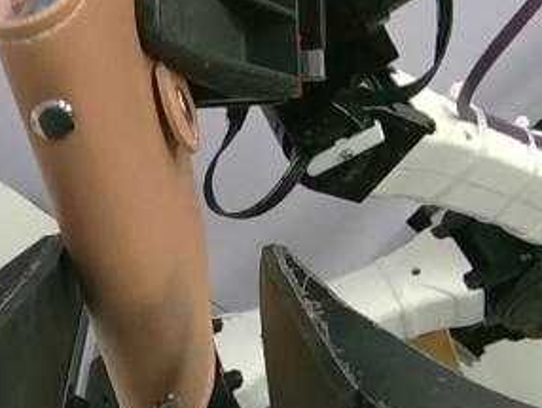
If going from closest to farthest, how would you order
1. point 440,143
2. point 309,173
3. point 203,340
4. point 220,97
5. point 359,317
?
point 359,317
point 203,340
point 220,97
point 309,173
point 440,143

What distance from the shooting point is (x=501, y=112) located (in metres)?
0.87

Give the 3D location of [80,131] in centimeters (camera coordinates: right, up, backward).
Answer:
(-3.0, 1.1, -11.4)

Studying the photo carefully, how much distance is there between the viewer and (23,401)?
10.5 cm

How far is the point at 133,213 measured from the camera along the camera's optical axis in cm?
13.0

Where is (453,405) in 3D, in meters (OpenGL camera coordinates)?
(0.017, -0.019, -0.074)

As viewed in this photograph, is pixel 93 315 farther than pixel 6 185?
No

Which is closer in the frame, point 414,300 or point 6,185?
point 414,300

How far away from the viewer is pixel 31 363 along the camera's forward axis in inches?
4.34

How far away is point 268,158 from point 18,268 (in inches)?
27.98

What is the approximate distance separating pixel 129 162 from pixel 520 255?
448 mm

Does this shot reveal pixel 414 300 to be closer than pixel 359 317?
No

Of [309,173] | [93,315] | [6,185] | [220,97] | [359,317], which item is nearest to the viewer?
[359,317]

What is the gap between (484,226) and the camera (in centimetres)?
54.0

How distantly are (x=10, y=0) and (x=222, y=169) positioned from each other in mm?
718

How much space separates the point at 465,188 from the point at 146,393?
1.104ft

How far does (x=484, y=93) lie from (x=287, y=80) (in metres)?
0.68

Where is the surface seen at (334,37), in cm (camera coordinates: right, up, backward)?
(2.8, 7.5, -33.9)

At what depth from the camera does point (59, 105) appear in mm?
110

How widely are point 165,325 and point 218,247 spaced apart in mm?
743

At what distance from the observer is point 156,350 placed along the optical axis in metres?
0.14

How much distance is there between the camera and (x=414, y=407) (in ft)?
0.24

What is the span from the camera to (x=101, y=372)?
66.1cm
